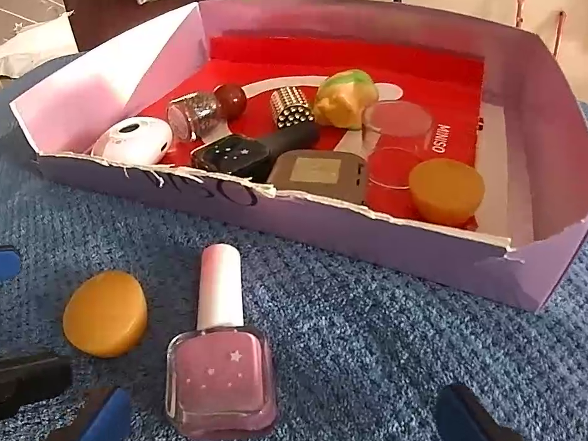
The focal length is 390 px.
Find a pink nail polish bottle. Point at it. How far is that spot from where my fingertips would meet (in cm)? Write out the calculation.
Where the fingertips would meet: pixel (285, 384), depth ≈ 12.9 cm
Pink nail polish bottle: pixel (222, 377), depth ≈ 11.8 cm
Ahead = object depth - fingertip depth = 11.8 - 12.9 = -1.1 cm
Right of the fingertips ≈ -2.0 cm
Down from the fingertips ≈ -0.5 cm
Distance = √(ahead² + right² + down²) = √((-1.1)² + (-2.0)² + (-0.5)²) = 2.3 cm
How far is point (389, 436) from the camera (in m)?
0.117
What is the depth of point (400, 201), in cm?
18.5
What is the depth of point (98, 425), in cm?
8.8
